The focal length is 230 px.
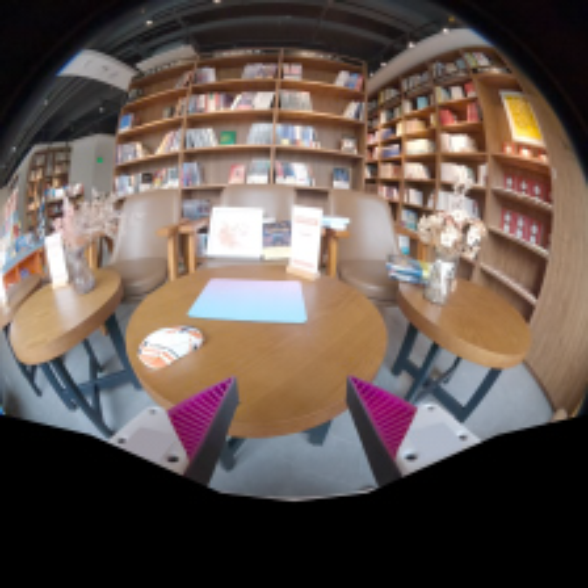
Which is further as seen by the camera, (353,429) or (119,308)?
(119,308)

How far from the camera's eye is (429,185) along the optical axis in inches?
93.46

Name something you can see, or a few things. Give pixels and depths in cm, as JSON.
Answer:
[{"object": "light blue mat", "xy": [250, 300], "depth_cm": 53.8}, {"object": "round wooden table", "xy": [290, 368], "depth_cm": 34.9}, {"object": "chair", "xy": [358, 242], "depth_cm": 129.0}]

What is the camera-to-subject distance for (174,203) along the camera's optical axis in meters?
1.125

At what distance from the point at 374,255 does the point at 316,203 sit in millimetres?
1238

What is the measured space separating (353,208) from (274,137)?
3.580ft

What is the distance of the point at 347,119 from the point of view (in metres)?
1.617

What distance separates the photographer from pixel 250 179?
1.833 m

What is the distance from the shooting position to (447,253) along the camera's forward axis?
1.749ft

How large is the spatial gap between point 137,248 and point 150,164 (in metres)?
1.412

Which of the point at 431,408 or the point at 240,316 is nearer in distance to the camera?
the point at 431,408

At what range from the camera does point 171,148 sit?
1.588m

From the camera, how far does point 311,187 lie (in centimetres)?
195.5

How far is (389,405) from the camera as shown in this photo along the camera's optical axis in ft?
0.349

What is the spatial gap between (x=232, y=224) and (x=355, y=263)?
0.681 m

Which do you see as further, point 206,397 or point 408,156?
point 408,156

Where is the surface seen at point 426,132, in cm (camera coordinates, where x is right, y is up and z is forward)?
(162.5, 197.3, 191.0)

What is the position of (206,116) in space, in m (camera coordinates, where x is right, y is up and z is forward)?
(-0.816, 1.631, 1.521)
